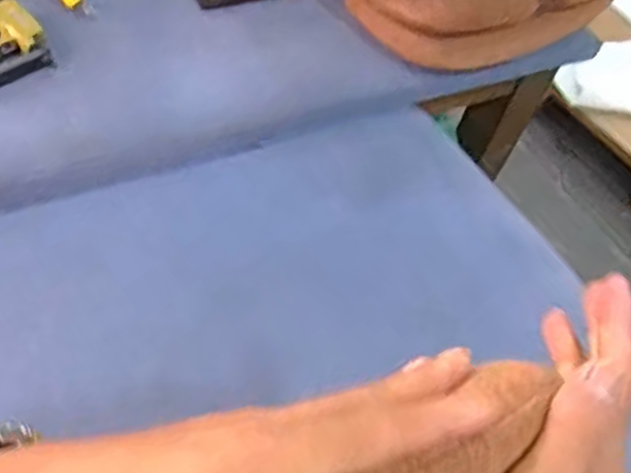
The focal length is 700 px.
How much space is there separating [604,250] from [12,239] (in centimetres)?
168.2

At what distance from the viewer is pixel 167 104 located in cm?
90.7

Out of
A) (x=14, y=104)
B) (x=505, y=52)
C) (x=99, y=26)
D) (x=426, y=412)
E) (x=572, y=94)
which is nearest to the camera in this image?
(x=426, y=412)

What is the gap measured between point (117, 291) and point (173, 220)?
112 millimetres

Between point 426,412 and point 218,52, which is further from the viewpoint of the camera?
point 218,52

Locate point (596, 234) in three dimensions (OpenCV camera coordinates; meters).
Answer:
(0.769, -0.008, 2.034)

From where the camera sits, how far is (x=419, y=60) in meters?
1.024

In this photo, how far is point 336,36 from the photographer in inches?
41.63

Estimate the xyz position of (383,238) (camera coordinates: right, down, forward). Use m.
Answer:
(0.085, 0.002, 0.911)

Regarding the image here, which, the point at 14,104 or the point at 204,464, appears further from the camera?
the point at 14,104

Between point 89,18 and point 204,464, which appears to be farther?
point 89,18

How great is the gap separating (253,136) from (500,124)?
54.2 centimetres

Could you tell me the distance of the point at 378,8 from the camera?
1000mm

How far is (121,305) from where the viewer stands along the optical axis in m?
0.829

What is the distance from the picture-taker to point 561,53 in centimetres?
113.8

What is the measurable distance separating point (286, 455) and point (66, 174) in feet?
2.290

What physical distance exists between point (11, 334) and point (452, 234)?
56.6cm

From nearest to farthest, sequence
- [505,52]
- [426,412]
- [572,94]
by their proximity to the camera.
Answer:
[426,412] → [505,52] → [572,94]

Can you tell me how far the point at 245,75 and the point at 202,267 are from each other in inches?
11.57

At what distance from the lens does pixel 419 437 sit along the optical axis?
0.781 ft

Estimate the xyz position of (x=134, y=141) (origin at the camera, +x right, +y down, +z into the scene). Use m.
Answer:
(-0.232, -0.122, 0.868)

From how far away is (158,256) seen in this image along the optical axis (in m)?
0.846

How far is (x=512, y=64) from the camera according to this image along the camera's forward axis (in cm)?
110.6
